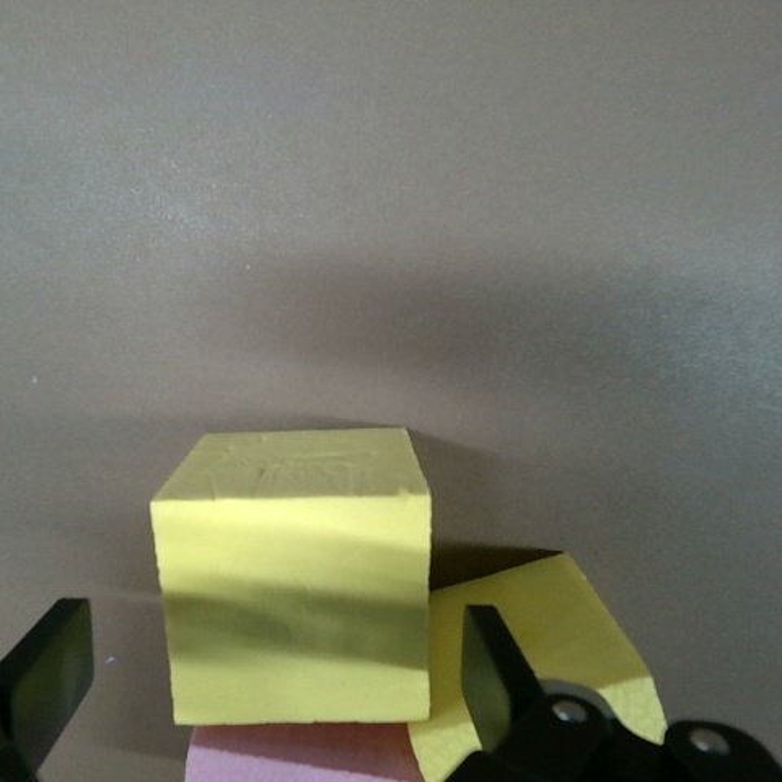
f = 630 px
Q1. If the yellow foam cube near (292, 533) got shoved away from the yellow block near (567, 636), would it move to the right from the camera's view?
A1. no

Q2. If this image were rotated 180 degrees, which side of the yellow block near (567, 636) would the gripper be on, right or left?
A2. right

